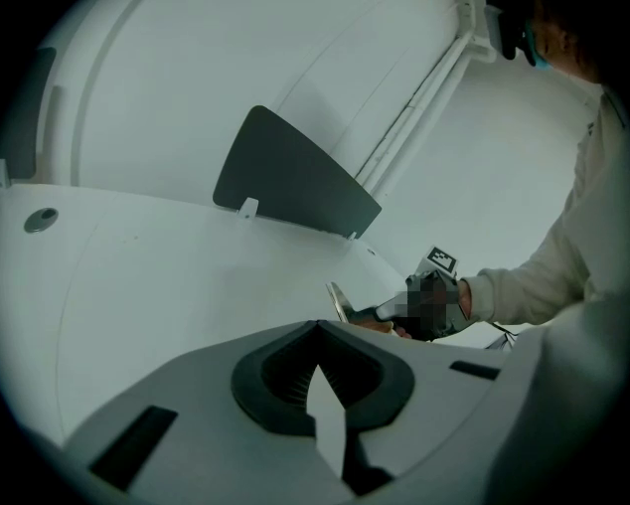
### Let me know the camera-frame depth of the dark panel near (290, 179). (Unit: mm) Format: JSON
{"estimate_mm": 389}

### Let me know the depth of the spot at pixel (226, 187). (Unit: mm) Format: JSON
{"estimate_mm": 304}

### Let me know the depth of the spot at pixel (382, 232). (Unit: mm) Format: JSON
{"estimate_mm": 934}

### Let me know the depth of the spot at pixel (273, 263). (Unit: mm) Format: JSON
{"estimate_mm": 319}

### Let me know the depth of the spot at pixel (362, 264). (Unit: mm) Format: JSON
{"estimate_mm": 637}

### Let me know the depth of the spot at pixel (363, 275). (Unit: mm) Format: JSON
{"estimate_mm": 555}

